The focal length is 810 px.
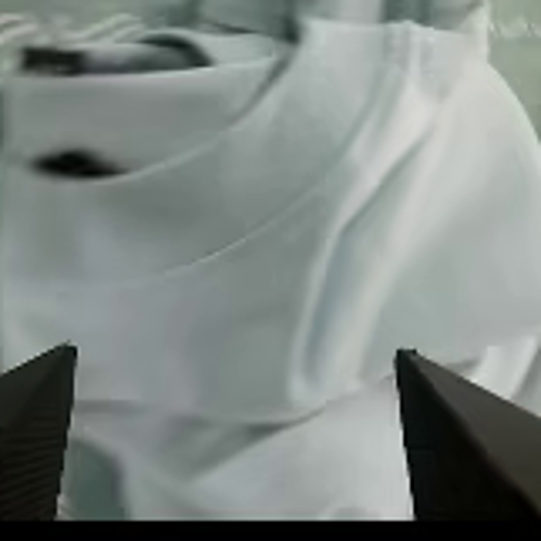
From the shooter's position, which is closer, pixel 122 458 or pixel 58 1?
pixel 58 1

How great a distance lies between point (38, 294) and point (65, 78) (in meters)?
0.062

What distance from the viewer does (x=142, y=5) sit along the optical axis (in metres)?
0.236

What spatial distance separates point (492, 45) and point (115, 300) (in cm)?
24.2

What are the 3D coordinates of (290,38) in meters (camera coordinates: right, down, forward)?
(0.007, -0.082, 0.285)

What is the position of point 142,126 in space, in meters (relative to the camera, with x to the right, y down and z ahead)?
(-0.038, -0.043, 0.240)

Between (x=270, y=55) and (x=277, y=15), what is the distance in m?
0.016

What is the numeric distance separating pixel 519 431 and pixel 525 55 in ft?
1.210

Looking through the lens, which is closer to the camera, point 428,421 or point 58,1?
point 428,421

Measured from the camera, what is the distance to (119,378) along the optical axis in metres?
0.261

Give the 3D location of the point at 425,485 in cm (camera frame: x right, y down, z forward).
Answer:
(2.1, 2.9, 11.0)

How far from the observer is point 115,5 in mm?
229

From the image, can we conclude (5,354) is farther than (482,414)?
Yes

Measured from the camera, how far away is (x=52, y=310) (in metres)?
0.238

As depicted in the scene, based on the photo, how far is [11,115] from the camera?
0.698 feet

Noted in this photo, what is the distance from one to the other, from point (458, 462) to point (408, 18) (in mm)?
275

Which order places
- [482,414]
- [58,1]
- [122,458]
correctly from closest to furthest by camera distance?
[482,414]
[58,1]
[122,458]

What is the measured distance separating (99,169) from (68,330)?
50 millimetres

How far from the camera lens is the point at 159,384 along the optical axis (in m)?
0.272

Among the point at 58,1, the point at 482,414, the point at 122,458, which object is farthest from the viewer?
the point at 122,458

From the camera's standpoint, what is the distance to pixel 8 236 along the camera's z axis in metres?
0.221

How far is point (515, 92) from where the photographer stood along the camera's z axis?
424mm

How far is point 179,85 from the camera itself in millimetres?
243
